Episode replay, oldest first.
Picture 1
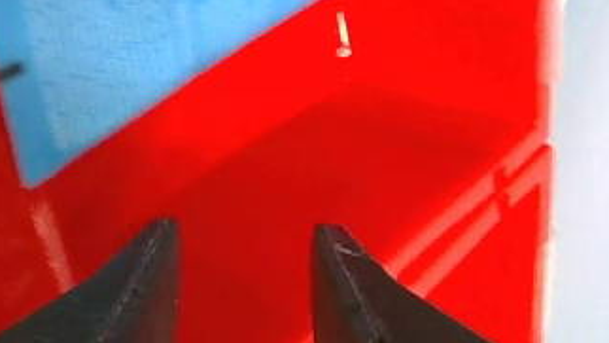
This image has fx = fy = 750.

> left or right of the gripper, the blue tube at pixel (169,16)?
left
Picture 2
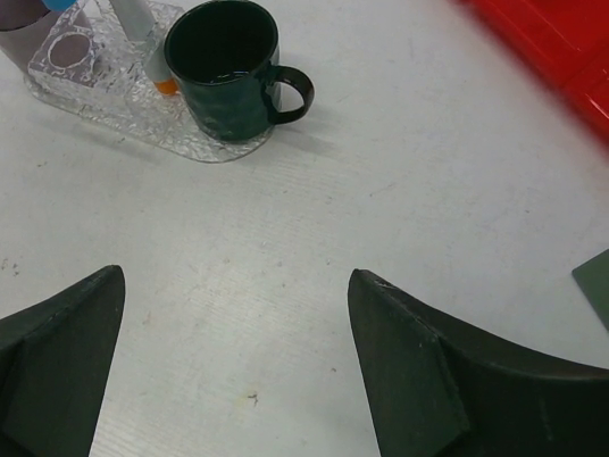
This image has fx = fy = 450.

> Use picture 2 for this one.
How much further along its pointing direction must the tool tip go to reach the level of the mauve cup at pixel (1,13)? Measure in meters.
0.345 m
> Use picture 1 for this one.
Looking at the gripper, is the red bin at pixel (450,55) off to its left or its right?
right
